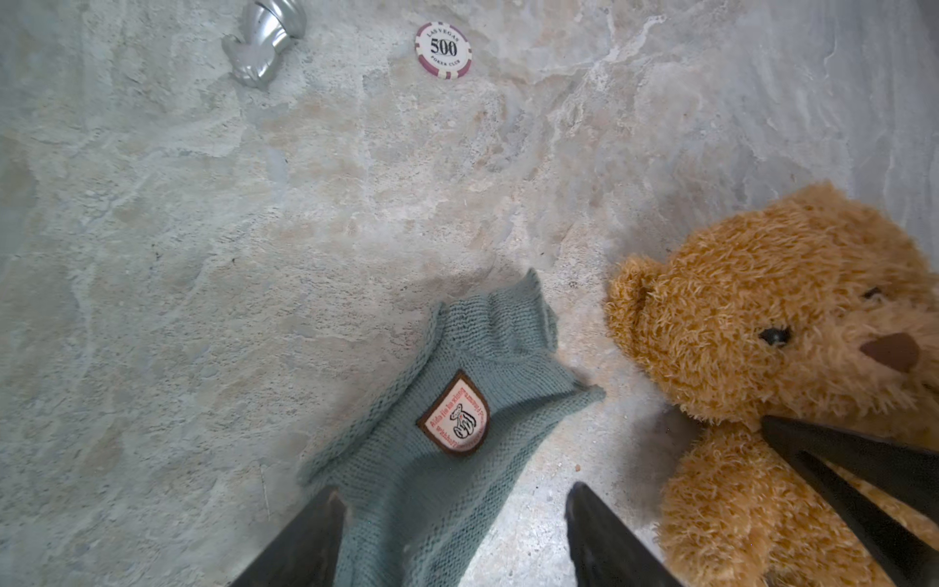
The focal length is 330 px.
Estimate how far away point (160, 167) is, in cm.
17.3
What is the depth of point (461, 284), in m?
0.20
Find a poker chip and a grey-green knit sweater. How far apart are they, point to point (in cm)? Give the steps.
Poker chip: at (443, 49), depth ≈ 22.7 cm
Grey-green knit sweater: at (498, 350), depth ≈ 17.2 cm
Offset in the image plane ≈ 19.2 cm
Depth offset = 22.7 − 17.2 = 5.5 cm
Straight-line distance = √(offset in the image plane² + depth offset²) = √(19.2² + 5.5²) = 20.0 cm
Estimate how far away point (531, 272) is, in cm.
18.2
